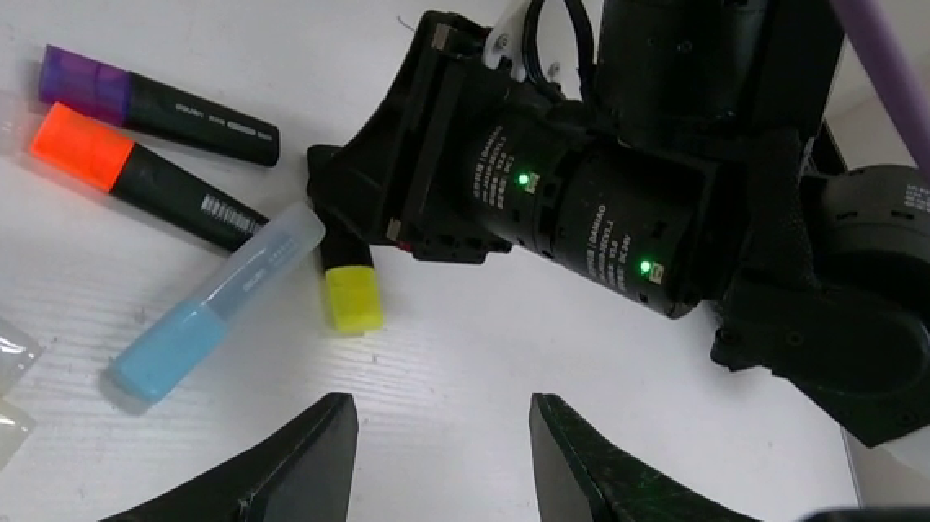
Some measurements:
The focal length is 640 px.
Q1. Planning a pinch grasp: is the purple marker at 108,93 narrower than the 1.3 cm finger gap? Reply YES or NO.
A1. NO.

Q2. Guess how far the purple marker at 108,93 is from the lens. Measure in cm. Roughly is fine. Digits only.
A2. 27

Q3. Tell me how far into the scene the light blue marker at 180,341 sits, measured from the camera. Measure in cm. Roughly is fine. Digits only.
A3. 26

